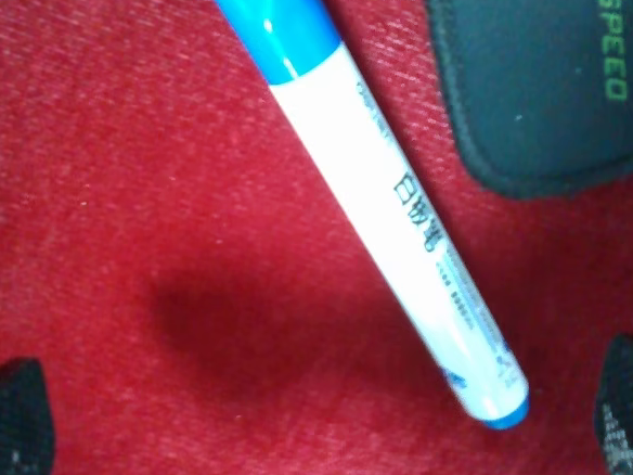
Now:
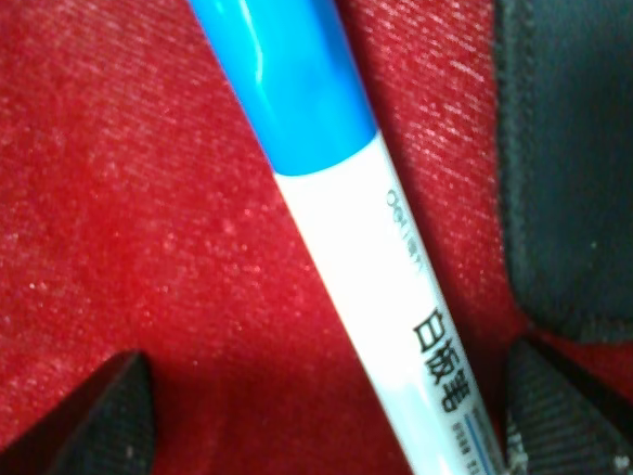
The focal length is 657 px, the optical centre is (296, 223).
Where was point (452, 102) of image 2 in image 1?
[393, 19]
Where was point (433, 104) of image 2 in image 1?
[378, 23]
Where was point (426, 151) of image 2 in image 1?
[379, 61]
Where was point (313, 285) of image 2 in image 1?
[310, 182]
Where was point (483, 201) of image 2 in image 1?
[429, 94]
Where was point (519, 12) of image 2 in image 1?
out of view
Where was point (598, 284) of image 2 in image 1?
[528, 150]
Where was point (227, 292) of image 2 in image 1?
[242, 193]
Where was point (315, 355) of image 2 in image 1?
[318, 237]
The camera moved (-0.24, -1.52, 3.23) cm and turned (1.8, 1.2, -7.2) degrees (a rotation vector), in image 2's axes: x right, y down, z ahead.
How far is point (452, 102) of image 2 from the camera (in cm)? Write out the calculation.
In image 1: (393, 19)
Lens distortion: small
Without the rotation = (393, 19) rotated by (-1.8, -1.2, 7.2) degrees = (401, 55)
Parallax in x = 401 - 452 = -51 px
Pixels from centre = 401 - 296 = 105 px
Depth = (focal length · move right - pixels from centre · move ahead) / parallax = (657 · (-0.24) - 105 · 3.23) / (-51) = (-157.68 - 339.15) / (-51) = -496.83 / (-51) = 9.7 cm
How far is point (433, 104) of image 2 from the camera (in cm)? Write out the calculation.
In image 1: (378, 23)
Lens distortion: small
Without the rotation = (378, 23) rotated by (-1.8, -1.2, 7.2) degrees = (386, 57)
Parallax in x = 386 - 433 = -47 px
Pixels from centre = 386 - 296 = 90 px
Depth = (focal length · move right - pixels from centre · move ahead) / parallax = (657 · (-0.24) - 90 · 3.23) / (-47) = (-157.68 - 290.7) / (-47) = -448.38 / (-47) = 9.5 cm
